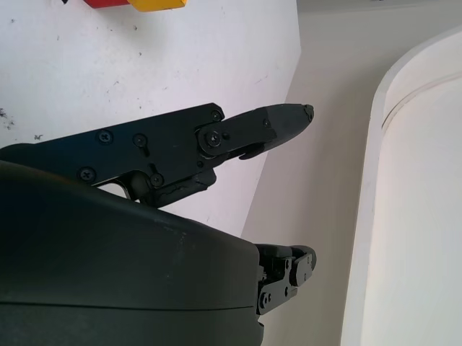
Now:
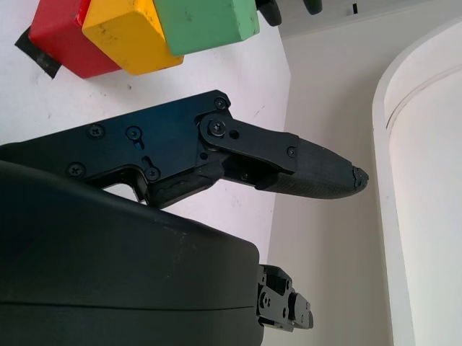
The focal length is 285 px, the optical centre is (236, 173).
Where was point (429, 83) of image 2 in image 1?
[435, 83]
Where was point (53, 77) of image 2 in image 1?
[65, 2]
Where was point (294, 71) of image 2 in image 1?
[307, 49]
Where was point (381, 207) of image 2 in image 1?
[361, 192]
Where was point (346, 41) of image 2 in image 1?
[365, 27]
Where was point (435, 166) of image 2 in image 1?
[422, 165]
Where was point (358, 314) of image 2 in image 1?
[321, 287]
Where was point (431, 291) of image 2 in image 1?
[390, 276]
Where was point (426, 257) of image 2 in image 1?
[393, 246]
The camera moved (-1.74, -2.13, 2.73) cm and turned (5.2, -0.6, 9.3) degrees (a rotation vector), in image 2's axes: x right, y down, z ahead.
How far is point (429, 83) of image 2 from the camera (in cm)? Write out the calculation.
Match in image 1: (435, 83)
Lens distortion: small
Without the rotation = (435, 83) rotated by (-5.2, 0.6, -9.3) degrees = (419, 80)
Disparity in x = 419 - 429 = -10 px
Pixels from centre = 419 - 236 = 183 px
Depth = (focal length * move right - pixels from centre * move ahead) / disparity = (285 * (-1.74) - 183 * 2.73) / (-10) = (-495.9 - 499.59) / (-10) = -995.49 / (-10) = 99.5 cm
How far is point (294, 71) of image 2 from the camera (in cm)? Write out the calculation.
Match in image 1: (307, 49)
Lens distortion: small
Without the rotation = (307, 49) rotated by (-5.2, 0.6, -9.3) degrees = (289, 69)
Disparity in x = 289 - 294 = -5 px, too small to triangulate
Estimated depth ~ 139.1 cm
